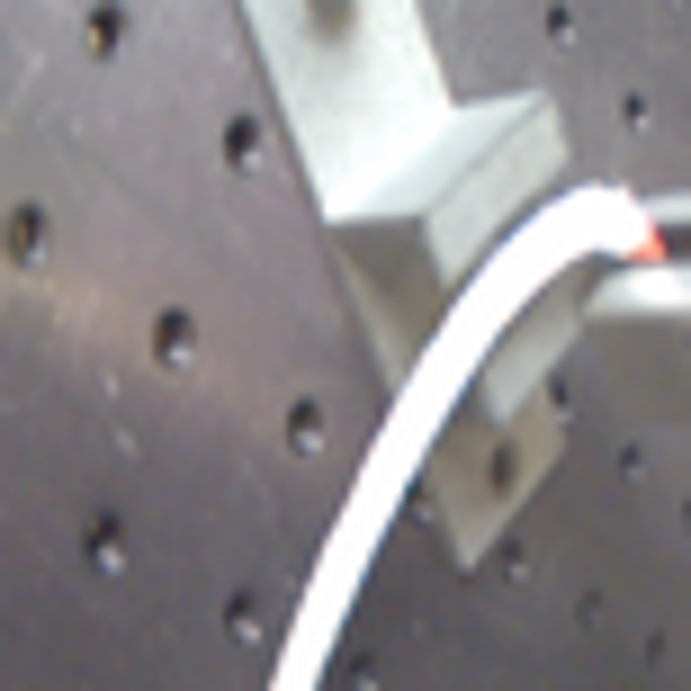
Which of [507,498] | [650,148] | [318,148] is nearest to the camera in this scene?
[318,148]

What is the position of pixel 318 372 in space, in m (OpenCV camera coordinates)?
(-0.004, 0.003, 0.149)

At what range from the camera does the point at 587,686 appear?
0.185 meters

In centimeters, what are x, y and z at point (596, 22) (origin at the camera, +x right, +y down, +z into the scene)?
(5.0, -4.9, 17.9)

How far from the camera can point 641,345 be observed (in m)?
0.123

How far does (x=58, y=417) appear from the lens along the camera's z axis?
0.128 metres

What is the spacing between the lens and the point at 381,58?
0.150 metres

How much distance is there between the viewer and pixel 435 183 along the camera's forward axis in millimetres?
131

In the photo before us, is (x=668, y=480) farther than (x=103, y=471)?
Yes

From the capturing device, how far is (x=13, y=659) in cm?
12.5

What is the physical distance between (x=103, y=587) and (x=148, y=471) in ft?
0.047

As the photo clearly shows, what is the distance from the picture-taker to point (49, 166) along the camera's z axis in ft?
0.412

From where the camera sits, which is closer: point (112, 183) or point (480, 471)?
point (112, 183)

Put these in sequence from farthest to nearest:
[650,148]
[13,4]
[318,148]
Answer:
1. [650,148]
2. [318,148]
3. [13,4]

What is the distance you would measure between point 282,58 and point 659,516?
112 millimetres

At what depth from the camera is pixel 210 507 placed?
0.461 feet

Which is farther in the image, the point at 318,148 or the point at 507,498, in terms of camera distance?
the point at 507,498

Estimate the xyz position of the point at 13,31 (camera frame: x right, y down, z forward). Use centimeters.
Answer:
(-4.6, -3.2, 12.2)

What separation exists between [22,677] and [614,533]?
0.118 metres

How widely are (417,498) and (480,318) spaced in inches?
1.95

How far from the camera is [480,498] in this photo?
164 millimetres

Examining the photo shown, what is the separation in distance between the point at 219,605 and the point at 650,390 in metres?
0.068

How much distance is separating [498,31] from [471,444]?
0.056 m
